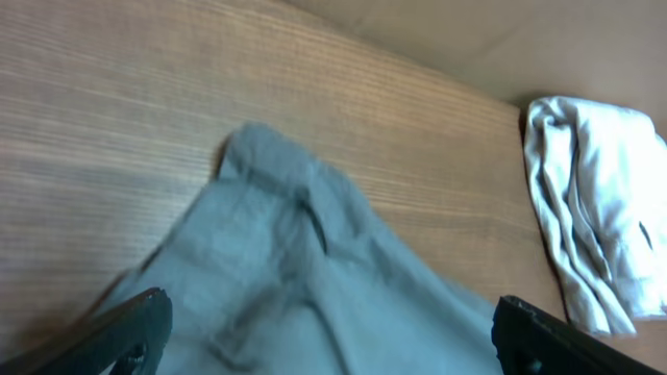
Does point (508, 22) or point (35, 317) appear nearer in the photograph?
point (35, 317)

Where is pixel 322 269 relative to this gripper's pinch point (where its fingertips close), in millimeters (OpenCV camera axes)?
(-8, 23, 144)

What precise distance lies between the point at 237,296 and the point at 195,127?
0.111 meters

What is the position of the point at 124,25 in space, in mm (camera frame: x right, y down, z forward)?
(-133, -103, 212)

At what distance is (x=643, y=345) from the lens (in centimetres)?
45.4

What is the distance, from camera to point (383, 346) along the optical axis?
24.8 cm

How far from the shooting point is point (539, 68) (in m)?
0.384

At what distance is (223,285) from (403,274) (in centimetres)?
13.7

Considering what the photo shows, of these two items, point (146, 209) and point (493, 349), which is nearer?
point (146, 209)

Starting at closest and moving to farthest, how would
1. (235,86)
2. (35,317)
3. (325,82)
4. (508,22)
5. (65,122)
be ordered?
1. (35,317)
2. (65,122)
3. (235,86)
4. (325,82)
5. (508,22)

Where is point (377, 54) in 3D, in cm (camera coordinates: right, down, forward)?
(4.2, -12.9, 32.7)

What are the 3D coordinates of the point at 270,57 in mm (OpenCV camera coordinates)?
(-50, -101, 262)

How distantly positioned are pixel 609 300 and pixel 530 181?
0.497ft

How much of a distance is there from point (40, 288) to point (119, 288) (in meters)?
0.033

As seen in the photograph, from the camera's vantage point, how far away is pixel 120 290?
0.177m

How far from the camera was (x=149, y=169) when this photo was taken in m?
0.199

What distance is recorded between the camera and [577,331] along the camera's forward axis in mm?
70

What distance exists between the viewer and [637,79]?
408 millimetres

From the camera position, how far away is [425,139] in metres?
0.331

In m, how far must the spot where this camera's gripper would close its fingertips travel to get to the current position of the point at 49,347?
0.062

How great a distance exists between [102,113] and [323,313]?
0.183 metres

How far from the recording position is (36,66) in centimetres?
18.3

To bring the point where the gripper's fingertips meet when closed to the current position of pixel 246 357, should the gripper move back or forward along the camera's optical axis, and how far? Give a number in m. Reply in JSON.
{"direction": "forward", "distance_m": 0.103}

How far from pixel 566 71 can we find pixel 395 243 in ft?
1.008

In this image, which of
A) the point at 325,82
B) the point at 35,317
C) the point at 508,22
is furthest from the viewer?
the point at 508,22

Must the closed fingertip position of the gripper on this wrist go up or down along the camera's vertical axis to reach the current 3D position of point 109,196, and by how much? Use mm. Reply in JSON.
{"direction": "up", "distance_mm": 29}

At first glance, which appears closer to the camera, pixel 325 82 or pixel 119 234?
pixel 119 234
